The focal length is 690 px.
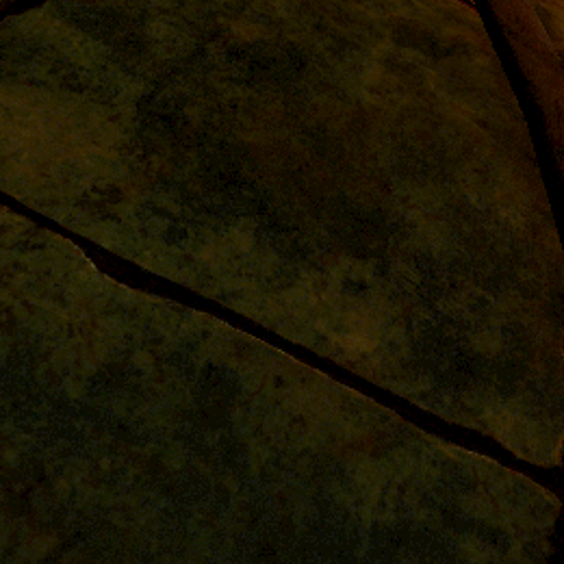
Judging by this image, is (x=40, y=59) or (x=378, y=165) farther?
(x=378, y=165)

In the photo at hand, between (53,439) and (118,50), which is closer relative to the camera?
(53,439)

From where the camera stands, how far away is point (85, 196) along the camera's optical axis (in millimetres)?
1015

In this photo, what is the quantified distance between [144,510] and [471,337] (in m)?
0.57

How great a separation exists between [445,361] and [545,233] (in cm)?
40

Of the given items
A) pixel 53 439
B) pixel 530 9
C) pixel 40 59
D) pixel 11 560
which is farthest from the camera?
pixel 530 9

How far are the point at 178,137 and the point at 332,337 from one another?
1.36 ft

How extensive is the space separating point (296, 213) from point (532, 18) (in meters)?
0.99

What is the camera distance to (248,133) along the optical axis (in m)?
1.19

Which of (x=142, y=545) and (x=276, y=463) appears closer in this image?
(x=142, y=545)

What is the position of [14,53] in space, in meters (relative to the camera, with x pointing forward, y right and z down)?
(1.11, -0.44, -0.38)

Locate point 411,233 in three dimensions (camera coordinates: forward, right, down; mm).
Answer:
(1193, 225, -90)

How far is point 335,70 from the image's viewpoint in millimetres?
1354

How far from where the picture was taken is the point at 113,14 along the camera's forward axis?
1.23 metres

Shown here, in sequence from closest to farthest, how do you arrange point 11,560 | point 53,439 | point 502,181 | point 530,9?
point 11,560
point 53,439
point 502,181
point 530,9

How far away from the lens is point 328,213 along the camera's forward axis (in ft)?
3.78

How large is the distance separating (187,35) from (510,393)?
844 millimetres

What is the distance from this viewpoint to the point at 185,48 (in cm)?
124

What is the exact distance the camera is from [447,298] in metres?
1.14

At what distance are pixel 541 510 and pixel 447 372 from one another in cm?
22

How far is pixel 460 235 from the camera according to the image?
1230mm

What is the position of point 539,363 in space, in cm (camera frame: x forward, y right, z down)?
(114, 42, 13)

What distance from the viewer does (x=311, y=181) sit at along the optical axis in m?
1.18
